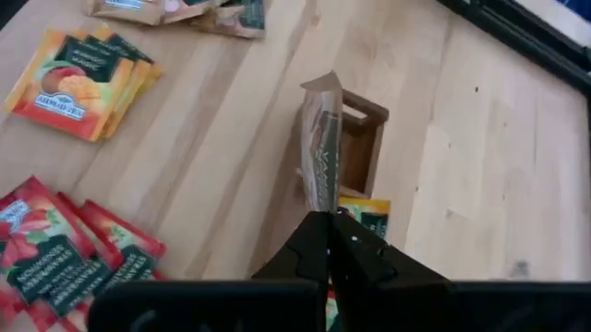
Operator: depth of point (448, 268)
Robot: 13.1 inches
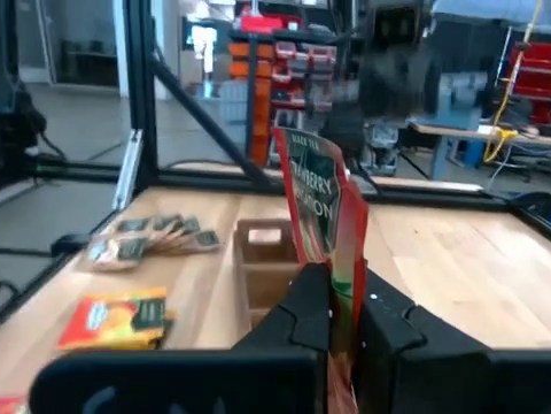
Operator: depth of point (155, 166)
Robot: 28.3 inches
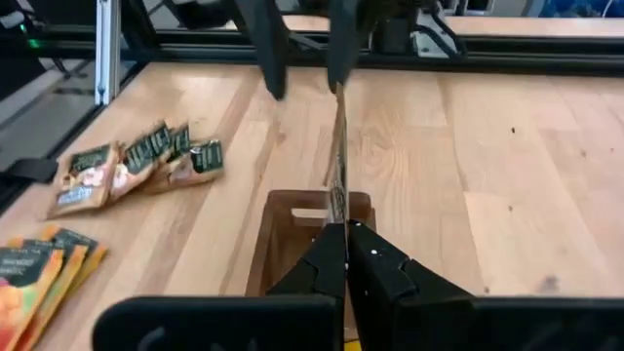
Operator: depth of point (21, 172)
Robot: 12.4 inches
